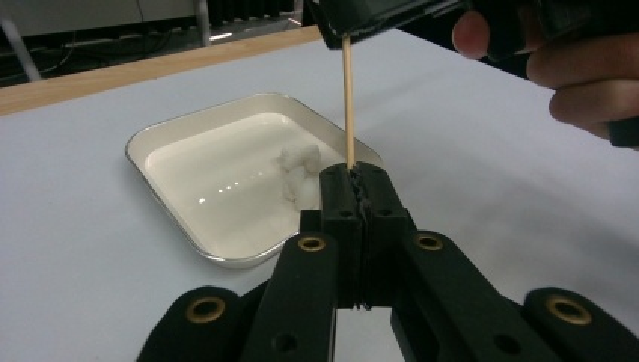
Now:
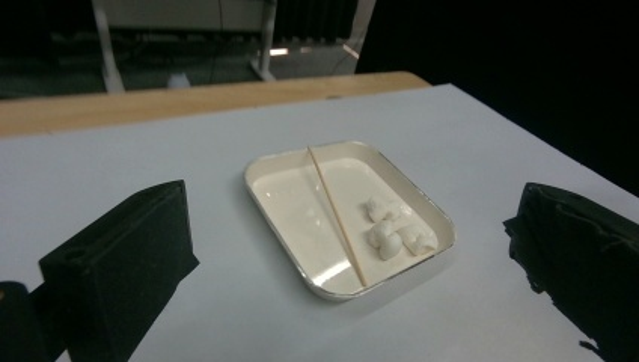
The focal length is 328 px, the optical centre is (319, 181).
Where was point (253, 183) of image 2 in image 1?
[146, 158]
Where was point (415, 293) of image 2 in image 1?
hidden
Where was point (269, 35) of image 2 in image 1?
[204, 17]
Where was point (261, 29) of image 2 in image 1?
[195, 13]
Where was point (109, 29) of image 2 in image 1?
[22, 39]
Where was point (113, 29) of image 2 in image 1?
[28, 38]
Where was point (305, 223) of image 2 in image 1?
[207, 190]
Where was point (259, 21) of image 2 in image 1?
[191, 5]
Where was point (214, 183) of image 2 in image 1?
[98, 166]
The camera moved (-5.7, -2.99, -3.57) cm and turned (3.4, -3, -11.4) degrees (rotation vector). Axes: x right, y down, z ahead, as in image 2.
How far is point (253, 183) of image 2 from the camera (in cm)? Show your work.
Same point in image 1: (146, 158)
Lens distortion: small
With the camera's turn undone = (146, 158) rotated by (-3.4, 3, 11.4) degrees = (174, 147)
Disparity in x = 174 - 253 = -79 px
Pixels from centre = 174 - 319 = -145 px
Depth = (focal length * move right - pixels from centre * move ahead) / disparity = (328 * (-5.7) - (-145) * (-3.57)) / (-79) = (-1869.6 - 517.65) / (-79) = -2387.25 / (-79) = 30.2 cm
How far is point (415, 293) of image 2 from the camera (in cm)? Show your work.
Same point in image 1: hidden, so can't triangulate
Depth by eye: about 24.8 cm
